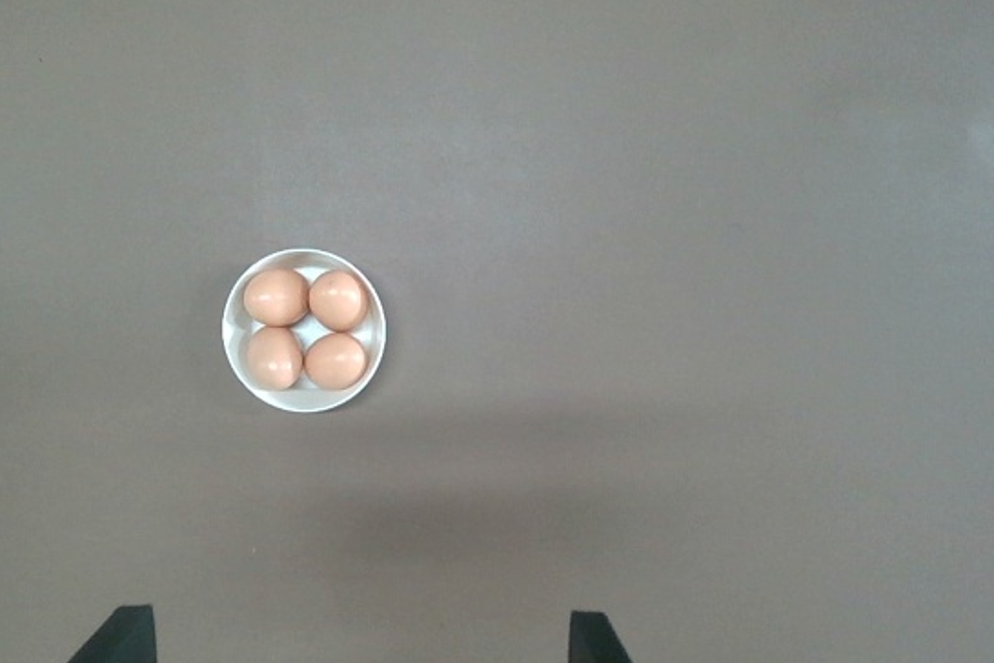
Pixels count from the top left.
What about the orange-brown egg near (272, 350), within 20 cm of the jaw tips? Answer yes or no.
no
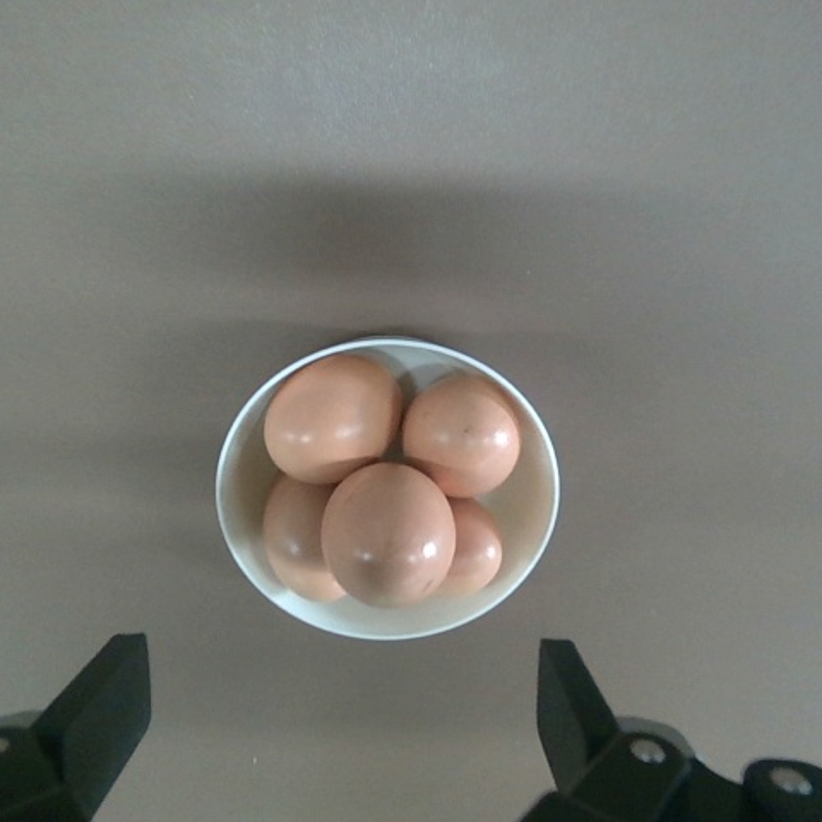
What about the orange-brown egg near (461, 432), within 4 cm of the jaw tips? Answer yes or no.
no
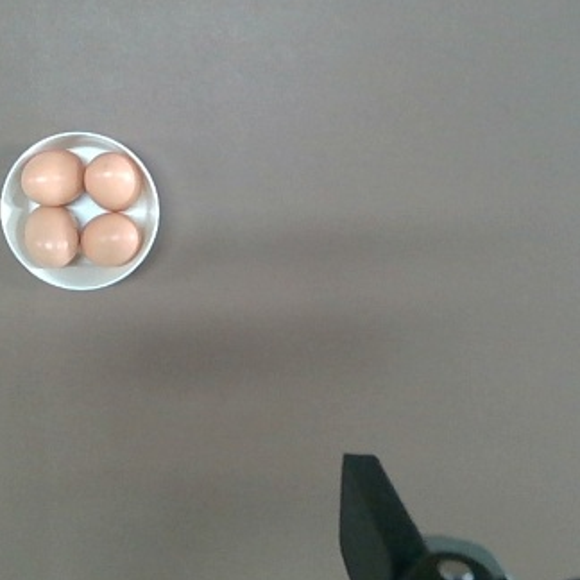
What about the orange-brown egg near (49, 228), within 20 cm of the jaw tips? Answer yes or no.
no
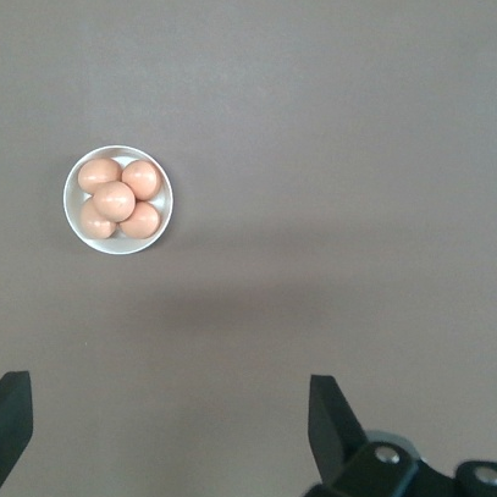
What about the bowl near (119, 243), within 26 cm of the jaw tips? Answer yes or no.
no
